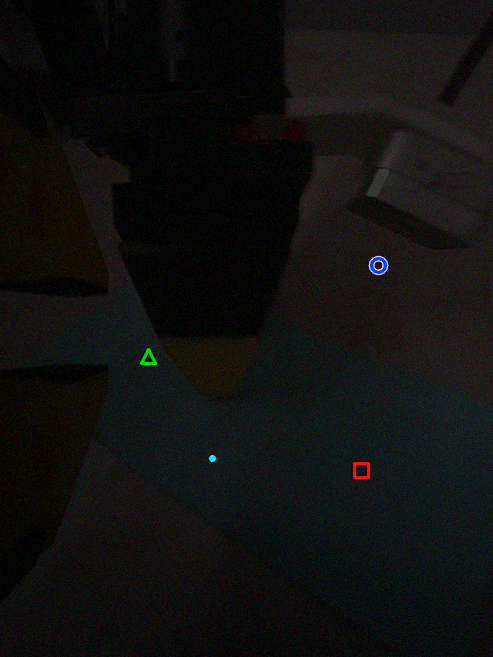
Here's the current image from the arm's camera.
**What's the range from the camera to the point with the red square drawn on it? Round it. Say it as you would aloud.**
Six inches

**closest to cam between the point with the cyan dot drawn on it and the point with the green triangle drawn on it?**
The point with the cyan dot drawn on it

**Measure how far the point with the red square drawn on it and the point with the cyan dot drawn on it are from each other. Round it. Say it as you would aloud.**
Two inches

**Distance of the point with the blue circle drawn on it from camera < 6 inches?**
Nope

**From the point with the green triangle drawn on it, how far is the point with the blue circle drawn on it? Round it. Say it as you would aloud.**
Five inches

